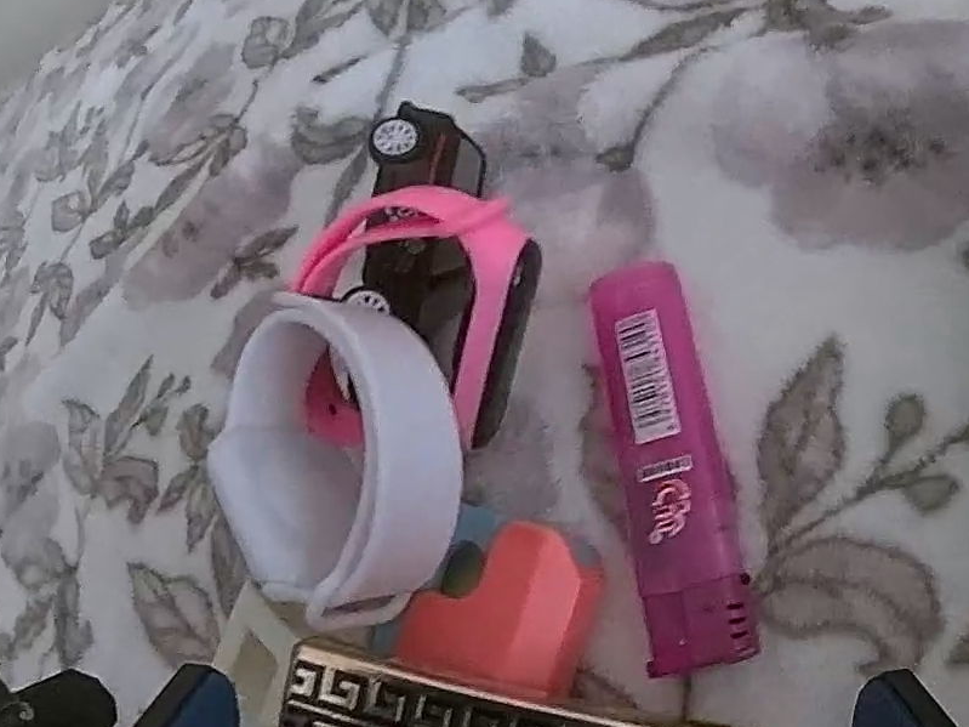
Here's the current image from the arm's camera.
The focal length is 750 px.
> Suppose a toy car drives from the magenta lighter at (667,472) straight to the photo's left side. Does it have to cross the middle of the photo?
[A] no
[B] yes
[B]
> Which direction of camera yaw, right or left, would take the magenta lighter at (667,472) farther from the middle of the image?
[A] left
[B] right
[A]
